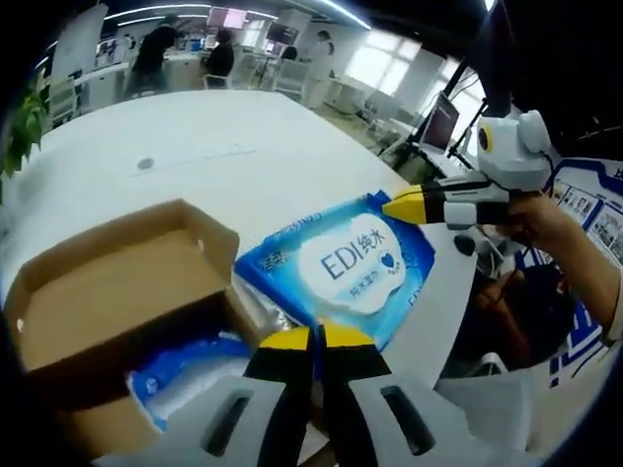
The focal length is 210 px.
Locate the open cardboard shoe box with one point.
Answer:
[113, 283]

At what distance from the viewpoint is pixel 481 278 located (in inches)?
30.63

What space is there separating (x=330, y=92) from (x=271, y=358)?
491.2 cm

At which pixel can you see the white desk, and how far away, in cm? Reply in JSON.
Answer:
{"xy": [192, 165], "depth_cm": 33.8}

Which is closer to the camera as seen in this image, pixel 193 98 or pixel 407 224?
pixel 407 224

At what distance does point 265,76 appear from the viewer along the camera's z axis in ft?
9.196

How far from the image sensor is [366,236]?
0.582 ft

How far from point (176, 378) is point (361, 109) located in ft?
16.363

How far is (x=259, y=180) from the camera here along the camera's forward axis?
1.227ft

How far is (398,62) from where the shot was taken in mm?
3179

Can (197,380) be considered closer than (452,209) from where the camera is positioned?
Yes

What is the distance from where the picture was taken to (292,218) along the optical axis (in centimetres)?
33.7

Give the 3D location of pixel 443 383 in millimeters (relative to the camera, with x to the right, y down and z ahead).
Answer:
(200, 232, 208)

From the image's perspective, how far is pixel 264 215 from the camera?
32.0 centimetres

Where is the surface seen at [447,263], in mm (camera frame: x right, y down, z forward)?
(323, 71, 417)

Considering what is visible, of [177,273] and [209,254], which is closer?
[177,273]

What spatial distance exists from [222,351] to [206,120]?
1.916 feet

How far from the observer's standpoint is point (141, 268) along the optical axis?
0.501 feet

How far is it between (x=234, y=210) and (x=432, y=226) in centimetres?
49.3
